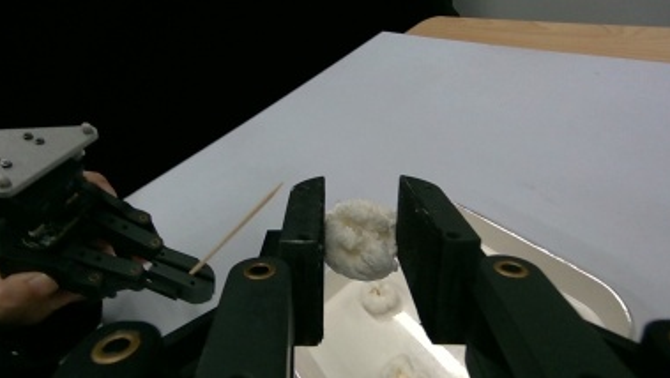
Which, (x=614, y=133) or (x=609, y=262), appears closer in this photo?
(x=609, y=262)

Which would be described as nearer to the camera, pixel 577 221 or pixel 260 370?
pixel 260 370

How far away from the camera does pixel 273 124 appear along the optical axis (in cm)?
50.6

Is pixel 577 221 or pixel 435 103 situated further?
pixel 435 103

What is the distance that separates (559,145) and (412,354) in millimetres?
196

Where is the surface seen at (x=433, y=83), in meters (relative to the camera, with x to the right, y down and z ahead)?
(0.111, -0.119, 0.432)

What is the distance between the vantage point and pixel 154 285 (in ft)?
0.776

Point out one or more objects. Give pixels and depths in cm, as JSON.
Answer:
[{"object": "white puff", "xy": [361, 239], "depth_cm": 8.8}]

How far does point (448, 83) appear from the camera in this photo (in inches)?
16.56

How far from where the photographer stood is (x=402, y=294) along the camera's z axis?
0.248m

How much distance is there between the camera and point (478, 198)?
0.938 feet

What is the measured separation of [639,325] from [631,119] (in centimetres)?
17.1

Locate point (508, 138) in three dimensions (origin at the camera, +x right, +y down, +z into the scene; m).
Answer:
(0.145, -0.042, 0.321)

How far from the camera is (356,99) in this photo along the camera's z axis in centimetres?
47.0

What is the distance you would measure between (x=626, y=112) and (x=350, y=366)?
0.912 feet

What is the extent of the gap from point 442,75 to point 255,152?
0.780 ft

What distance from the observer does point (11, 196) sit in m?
0.195

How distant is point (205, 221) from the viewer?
1.298ft
